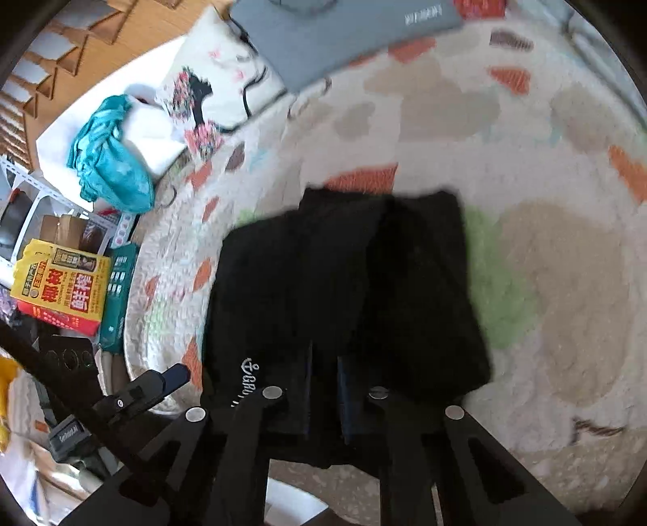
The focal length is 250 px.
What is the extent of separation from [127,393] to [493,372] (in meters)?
0.241

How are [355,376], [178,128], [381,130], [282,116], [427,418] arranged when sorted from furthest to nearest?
[178,128], [282,116], [381,130], [355,376], [427,418]

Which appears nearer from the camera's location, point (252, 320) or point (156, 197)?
point (252, 320)

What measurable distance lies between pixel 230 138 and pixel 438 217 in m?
0.587

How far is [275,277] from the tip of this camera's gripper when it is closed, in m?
0.047

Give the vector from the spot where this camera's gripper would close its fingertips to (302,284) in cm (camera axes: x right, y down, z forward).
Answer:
(-1.1, -3.3, 0.2)

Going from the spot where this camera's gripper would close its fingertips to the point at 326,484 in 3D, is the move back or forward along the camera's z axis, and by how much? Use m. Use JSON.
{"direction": "forward", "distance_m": 0.030}

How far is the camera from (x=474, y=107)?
16.1 centimetres

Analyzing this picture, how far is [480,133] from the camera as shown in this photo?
15.3cm

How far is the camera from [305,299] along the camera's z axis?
12.8cm

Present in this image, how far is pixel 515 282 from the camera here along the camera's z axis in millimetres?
111

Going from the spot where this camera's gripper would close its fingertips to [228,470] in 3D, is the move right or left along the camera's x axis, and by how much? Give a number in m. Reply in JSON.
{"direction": "left", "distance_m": 0.023}

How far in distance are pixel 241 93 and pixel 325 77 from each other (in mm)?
205

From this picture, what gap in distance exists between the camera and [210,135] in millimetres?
516

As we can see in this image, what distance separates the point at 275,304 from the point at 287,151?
0.901 ft

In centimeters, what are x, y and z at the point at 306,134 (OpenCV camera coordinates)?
(-2.0, -20.2, 30.9)

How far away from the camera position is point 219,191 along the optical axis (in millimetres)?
464

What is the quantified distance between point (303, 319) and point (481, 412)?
112mm

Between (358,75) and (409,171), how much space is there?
0.244 m

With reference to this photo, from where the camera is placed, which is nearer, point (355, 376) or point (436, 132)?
point (355, 376)

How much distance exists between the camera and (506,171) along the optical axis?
0.433 ft

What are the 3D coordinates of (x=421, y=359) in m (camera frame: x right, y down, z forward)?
(0.048, 0.039, 0.109)

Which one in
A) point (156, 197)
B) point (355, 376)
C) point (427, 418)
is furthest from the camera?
point (156, 197)

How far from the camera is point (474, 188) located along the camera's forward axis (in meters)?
0.146

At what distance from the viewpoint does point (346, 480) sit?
151 millimetres

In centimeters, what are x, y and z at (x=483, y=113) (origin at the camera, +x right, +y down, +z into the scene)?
(14.9, -15.0, 15.5)

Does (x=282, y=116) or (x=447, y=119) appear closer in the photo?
(x=447, y=119)
